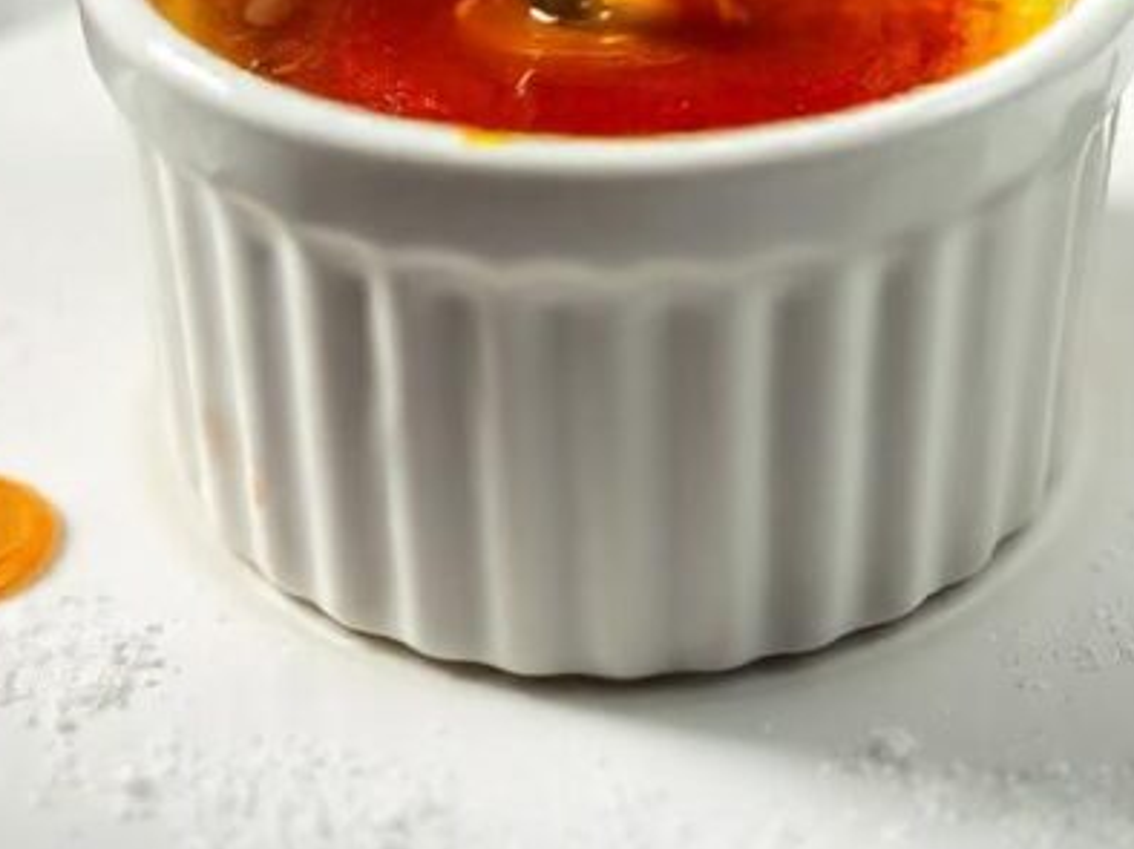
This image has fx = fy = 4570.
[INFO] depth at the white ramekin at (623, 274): 36.3cm
